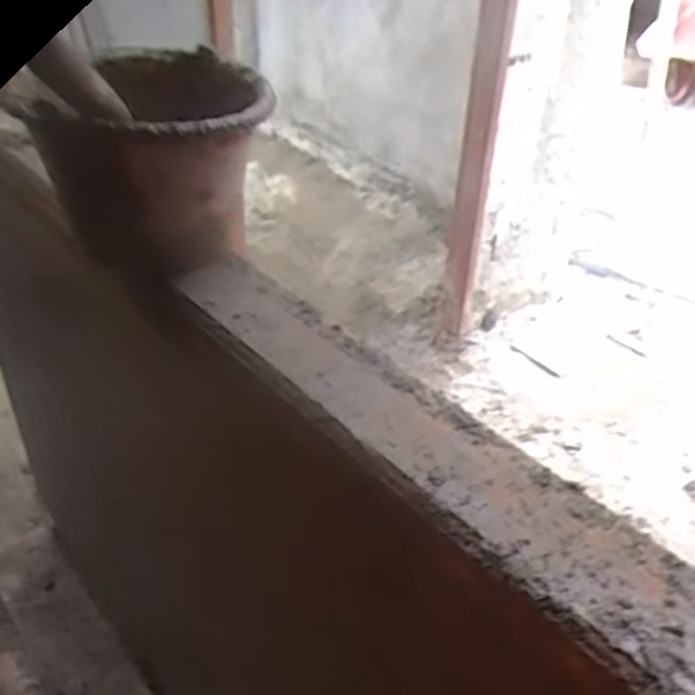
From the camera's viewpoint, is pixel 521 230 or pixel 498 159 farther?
pixel 521 230

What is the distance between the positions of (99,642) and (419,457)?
137.8cm

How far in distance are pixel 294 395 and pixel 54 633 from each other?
1.326 meters

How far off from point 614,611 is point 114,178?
511 mm

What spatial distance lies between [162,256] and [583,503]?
45.1 cm

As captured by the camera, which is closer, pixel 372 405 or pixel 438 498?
pixel 438 498

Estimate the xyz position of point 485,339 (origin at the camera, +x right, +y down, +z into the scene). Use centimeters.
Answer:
(52.7, -2.9, 276.0)

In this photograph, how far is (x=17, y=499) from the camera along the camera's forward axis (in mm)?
1881

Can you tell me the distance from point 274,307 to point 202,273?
8.8 centimetres

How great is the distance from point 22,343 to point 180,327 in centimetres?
71.6

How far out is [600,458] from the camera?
2312 mm

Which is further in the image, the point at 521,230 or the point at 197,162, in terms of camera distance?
the point at 521,230

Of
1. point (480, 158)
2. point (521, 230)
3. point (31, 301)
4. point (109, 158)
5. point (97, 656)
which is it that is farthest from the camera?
point (521, 230)

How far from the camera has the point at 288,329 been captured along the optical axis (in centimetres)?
64.5

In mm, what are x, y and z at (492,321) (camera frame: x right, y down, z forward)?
(556, -100, 2771)

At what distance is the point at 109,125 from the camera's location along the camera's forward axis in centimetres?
57.7

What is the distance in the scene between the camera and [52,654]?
156.3 cm

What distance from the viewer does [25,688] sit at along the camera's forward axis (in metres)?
1.503

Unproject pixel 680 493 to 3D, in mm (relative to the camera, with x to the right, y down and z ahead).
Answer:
(1000, 439, 2169)

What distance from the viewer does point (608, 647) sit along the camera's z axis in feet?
1.309

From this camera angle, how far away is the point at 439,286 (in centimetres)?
277.7

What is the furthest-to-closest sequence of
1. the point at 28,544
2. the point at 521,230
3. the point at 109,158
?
1. the point at 521,230
2. the point at 28,544
3. the point at 109,158

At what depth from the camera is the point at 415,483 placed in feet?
1.619
